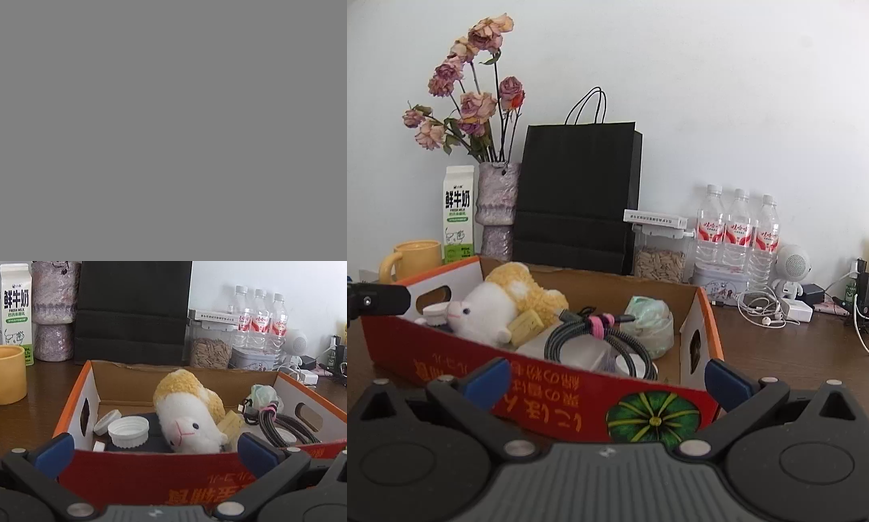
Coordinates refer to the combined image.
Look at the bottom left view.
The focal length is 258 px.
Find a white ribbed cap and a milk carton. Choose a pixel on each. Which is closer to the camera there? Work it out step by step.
White ribbed cap: at (128, 432), depth ≈ 23.9 cm
Milk carton: at (16, 310), depth ≈ 49.2 cm
Comparison: 23.9 < 49.2
Closer: white ribbed cap
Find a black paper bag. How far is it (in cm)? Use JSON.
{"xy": [134, 296], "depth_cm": 56.3}
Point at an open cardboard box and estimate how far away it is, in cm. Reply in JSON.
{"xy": [192, 479], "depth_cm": 18.6}
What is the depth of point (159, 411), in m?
0.27
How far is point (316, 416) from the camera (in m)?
0.31
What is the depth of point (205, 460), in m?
0.18
